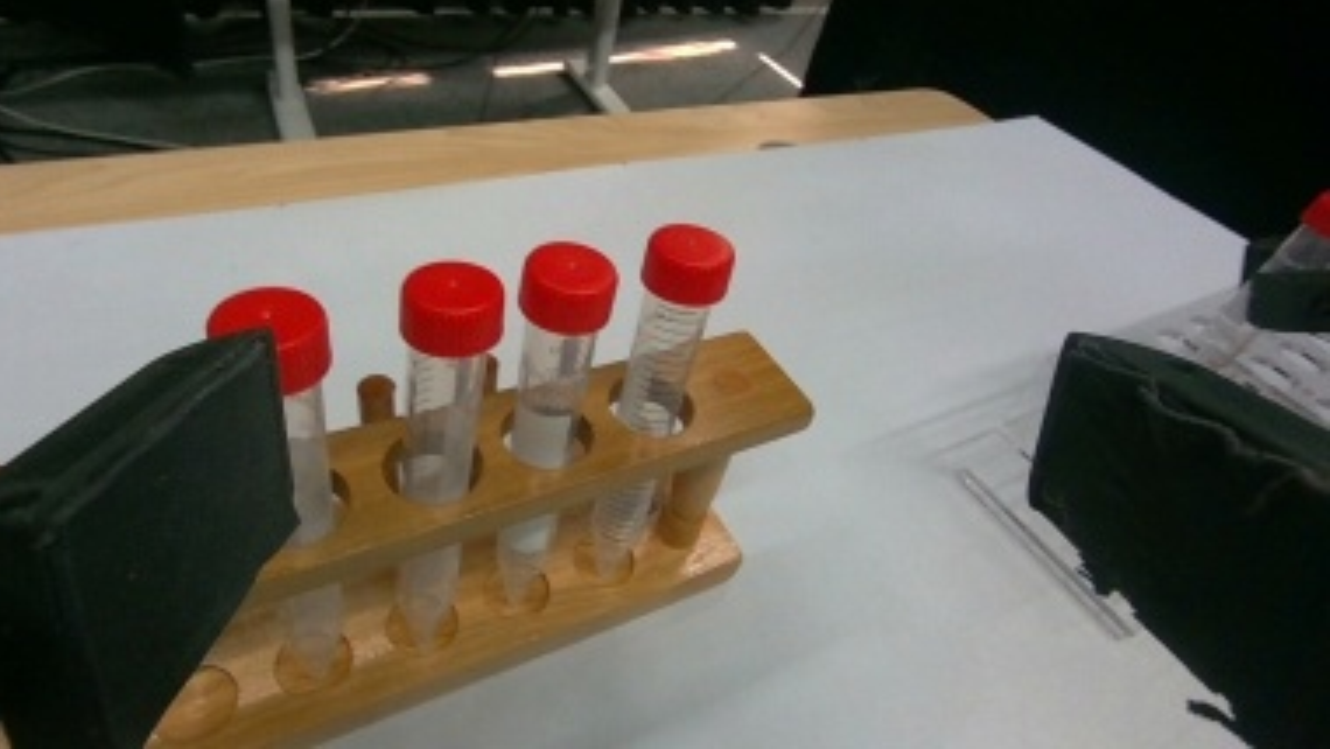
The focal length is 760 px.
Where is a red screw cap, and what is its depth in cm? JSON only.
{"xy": [568, 278], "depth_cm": 16.1}
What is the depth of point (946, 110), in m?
0.67
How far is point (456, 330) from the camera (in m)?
0.15
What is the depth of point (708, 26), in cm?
243.9
